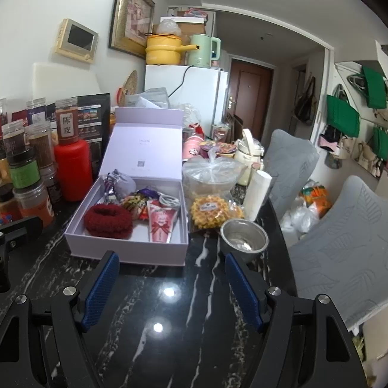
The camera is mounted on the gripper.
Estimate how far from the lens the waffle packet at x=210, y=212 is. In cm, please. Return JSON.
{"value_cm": 40}
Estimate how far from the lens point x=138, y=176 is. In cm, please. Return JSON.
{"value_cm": 45}
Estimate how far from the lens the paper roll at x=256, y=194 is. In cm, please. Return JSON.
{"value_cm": 43}
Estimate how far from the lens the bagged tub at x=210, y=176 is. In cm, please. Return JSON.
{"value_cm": 44}
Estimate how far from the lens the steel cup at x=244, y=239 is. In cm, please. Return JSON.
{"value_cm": 38}
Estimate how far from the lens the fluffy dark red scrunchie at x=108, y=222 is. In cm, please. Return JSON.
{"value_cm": 31}
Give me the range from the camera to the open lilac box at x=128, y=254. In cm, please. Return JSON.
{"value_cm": 29}
